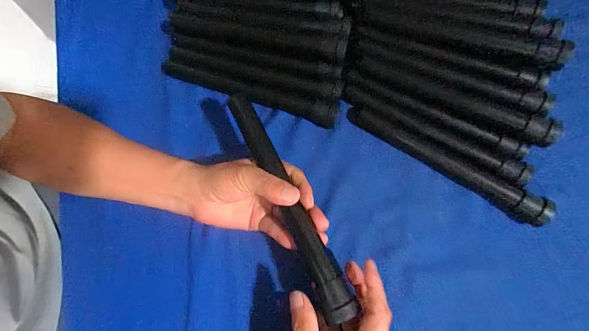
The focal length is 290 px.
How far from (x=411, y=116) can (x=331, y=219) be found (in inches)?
6.97

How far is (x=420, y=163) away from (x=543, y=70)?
0.597ft

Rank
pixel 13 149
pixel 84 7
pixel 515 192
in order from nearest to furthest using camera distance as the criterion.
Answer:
pixel 13 149, pixel 515 192, pixel 84 7

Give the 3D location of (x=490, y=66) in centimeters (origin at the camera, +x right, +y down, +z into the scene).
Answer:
(25.3, -12.8, 37.7)

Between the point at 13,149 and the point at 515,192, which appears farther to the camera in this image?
the point at 515,192

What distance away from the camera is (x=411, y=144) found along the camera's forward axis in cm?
38.8

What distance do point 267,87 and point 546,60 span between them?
0.347 meters

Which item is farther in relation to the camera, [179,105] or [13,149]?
[179,105]

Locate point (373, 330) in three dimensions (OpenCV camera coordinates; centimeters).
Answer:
(6.4, 13.3, 23.6)

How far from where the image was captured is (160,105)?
0.419 meters

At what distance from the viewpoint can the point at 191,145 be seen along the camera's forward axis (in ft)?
1.370

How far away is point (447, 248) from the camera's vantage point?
1.131 feet

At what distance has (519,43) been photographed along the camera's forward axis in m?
0.367

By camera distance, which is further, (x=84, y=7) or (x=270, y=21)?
(x=84, y=7)

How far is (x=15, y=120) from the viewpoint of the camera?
292 millimetres

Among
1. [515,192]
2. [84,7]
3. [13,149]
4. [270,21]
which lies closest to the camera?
[13,149]

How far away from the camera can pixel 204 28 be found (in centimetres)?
42.0

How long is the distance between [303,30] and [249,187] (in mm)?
252

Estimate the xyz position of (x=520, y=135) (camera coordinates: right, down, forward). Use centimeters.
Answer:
(27.8, -3.7, 36.1)

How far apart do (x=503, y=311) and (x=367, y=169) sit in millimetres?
215

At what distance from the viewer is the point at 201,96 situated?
1.358 ft

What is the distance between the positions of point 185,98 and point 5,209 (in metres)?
0.244

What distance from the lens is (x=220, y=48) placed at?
1.366 feet
